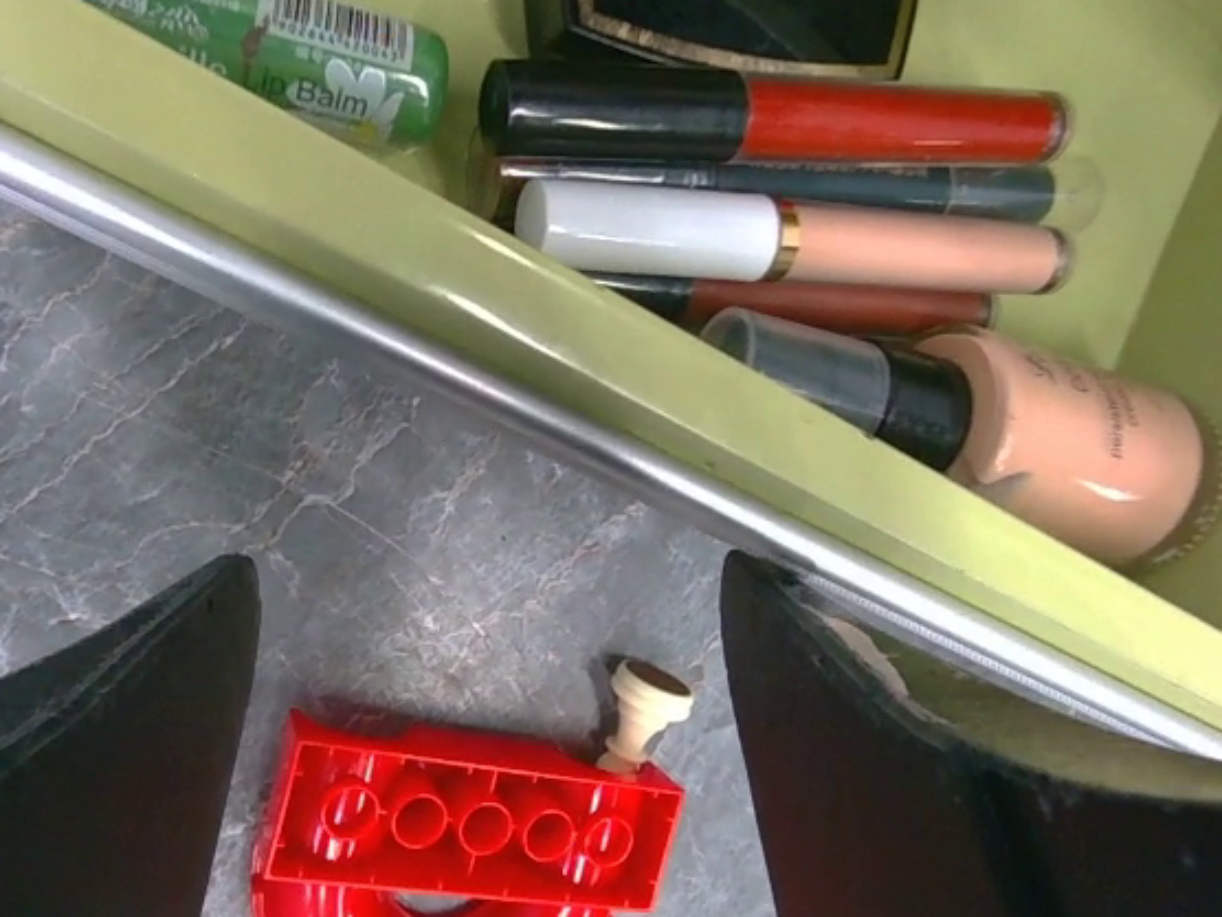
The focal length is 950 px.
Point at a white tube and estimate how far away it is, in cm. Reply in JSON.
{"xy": [603, 225], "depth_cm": 13.8}
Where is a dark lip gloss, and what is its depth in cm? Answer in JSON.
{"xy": [557, 108], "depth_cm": 13.5}
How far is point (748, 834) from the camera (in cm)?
26.6
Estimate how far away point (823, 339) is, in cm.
15.2
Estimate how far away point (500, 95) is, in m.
0.134
